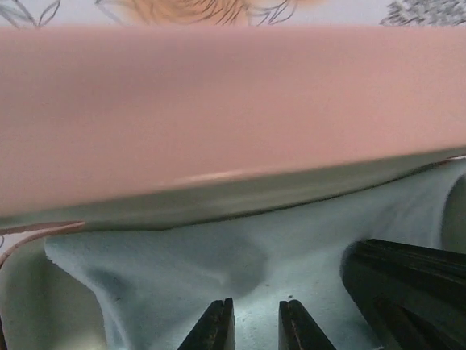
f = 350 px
Does the extended centerline of the gripper come within 2 cm of the light-blue cloth near (261, 258)?
A) No
B) Yes
Answer:
B
Does the extended centerline of the gripper come within 3 cm of the lid near (78, 124)?
A) Yes
B) No
Answer:
B
